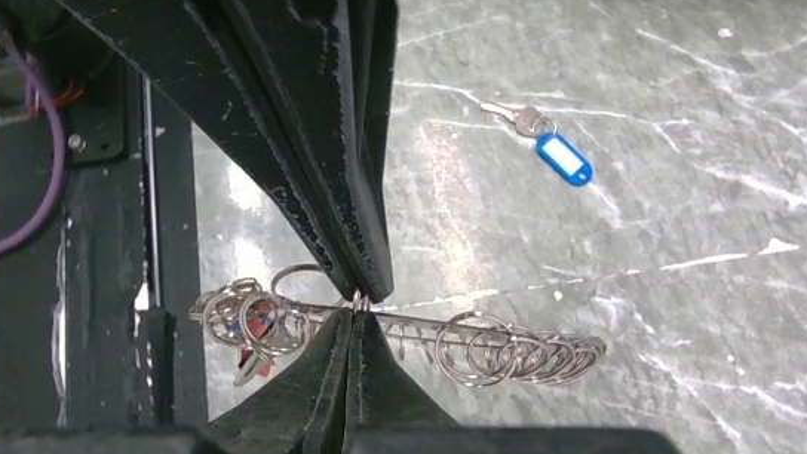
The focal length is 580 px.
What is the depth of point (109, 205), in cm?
44.8
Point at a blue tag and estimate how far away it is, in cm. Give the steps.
Location: (555, 149)
Edge pixels: (541, 136), (589, 182)
Apparent size = √((589 − 541)² + (182 − 136)²) = 66 px
Physical size ≈ 5.0 cm
Distance = focal length × physical size ÷ apparent size = 580 × 5.0 ÷ 66 = 43.9 cm
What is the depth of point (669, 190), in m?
0.428
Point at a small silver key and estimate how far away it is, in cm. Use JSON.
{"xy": [528, 120], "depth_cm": 44.8}
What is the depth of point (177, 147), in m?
0.463
